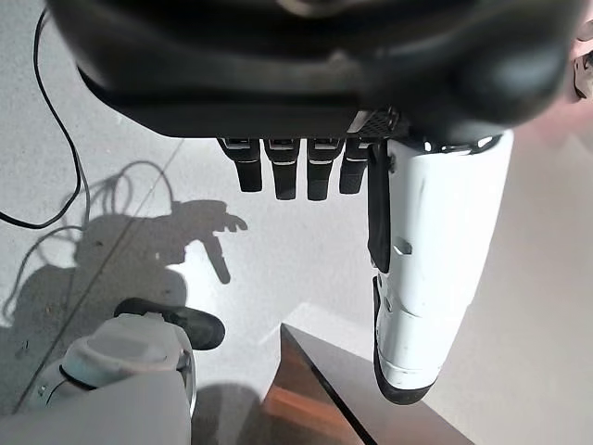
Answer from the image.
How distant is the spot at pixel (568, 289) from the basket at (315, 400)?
95.6 centimetres.
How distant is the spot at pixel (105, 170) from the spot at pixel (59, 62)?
21.0 centimetres.
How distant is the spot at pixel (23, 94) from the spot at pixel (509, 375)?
126.7 centimetres.
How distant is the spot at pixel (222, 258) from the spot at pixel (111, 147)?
28.0 centimetres.
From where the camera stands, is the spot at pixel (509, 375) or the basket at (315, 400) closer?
The basket at (315, 400).
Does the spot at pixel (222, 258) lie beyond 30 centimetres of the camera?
Yes.
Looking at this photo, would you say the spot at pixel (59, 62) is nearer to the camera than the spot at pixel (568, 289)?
Yes.
